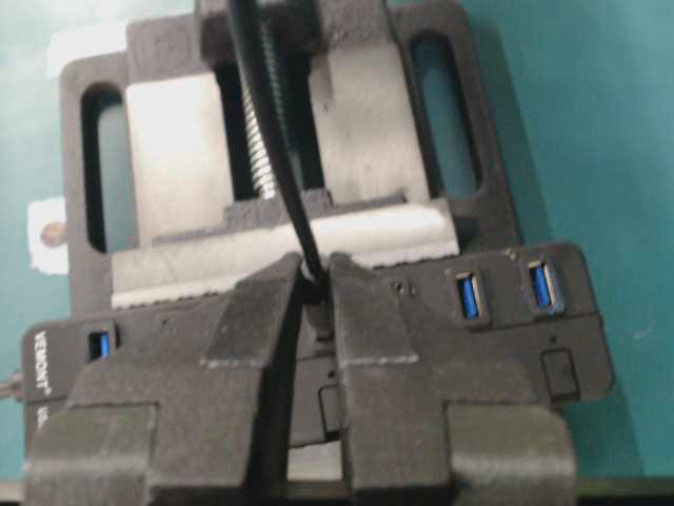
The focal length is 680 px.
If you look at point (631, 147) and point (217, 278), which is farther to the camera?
point (631, 147)

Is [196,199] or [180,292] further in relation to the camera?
[196,199]

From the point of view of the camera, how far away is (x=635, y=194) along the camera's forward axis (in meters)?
0.257

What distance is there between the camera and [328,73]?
244 mm

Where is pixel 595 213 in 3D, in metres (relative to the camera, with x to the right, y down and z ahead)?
(0.098, -0.019, 0.255)

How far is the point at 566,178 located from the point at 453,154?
0.043 metres

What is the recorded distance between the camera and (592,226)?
0.835 feet

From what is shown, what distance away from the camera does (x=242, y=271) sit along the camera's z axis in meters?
0.200

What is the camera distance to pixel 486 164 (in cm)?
25.2

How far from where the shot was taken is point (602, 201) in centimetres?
25.6

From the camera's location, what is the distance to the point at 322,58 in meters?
0.246

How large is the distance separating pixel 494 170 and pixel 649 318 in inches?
3.03

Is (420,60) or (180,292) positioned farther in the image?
(420,60)

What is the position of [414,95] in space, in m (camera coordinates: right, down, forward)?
(0.030, -0.062, 0.254)

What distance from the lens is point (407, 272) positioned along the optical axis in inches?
7.79

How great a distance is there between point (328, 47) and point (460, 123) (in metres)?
0.060

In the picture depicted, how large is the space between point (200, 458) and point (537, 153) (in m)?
0.216

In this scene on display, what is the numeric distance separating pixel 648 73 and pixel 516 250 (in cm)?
12.2

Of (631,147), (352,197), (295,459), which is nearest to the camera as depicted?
(295,459)

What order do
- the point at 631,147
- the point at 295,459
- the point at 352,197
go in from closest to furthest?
the point at 295,459 < the point at 352,197 < the point at 631,147

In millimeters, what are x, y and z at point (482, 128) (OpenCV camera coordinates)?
(56, -51, 256)

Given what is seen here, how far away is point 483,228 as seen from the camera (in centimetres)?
24.5
